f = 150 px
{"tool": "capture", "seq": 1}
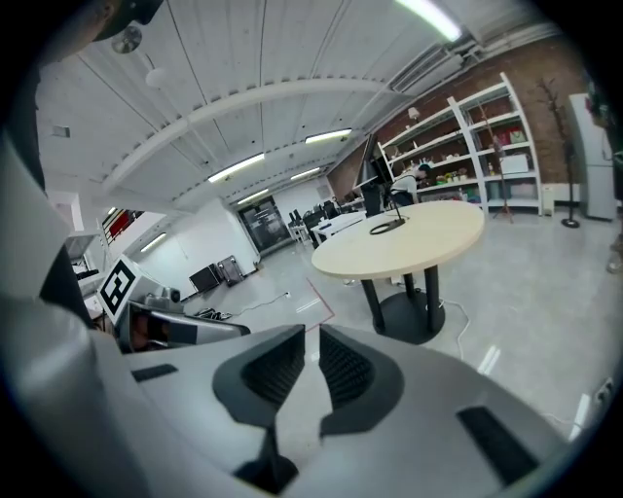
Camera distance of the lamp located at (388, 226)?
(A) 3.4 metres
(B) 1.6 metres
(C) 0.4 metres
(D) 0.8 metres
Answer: (D) 0.8 metres
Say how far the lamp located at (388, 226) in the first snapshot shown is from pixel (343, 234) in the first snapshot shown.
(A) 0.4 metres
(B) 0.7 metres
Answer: (A) 0.4 metres
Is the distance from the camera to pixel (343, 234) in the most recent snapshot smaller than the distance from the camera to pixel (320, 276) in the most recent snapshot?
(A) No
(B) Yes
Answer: (B) Yes
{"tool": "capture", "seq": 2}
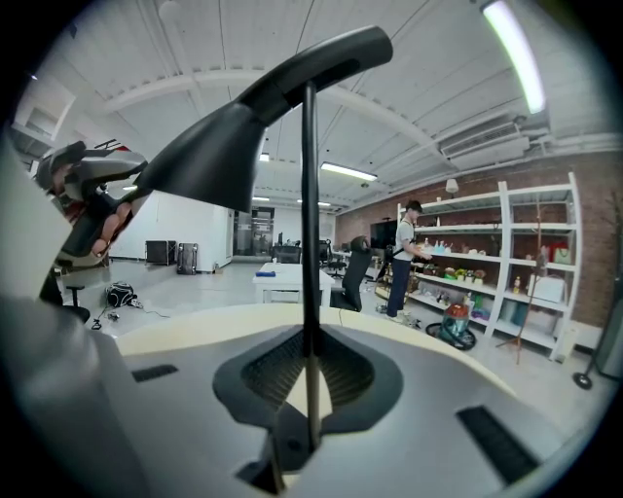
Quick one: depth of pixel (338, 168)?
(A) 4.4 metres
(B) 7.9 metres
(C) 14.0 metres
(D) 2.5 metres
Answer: (D) 2.5 metres
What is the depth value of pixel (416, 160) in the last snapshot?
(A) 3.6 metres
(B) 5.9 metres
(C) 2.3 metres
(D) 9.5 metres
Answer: (C) 2.3 metres
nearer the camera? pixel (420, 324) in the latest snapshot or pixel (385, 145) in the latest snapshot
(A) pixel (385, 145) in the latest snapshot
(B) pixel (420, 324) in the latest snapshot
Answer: (B) pixel (420, 324) in the latest snapshot
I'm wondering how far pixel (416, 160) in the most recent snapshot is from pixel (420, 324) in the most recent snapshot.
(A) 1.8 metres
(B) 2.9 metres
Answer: (B) 2.9 metres
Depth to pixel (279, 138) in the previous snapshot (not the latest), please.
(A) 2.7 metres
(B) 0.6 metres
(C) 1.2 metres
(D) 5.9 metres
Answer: (A) 2.7 metres
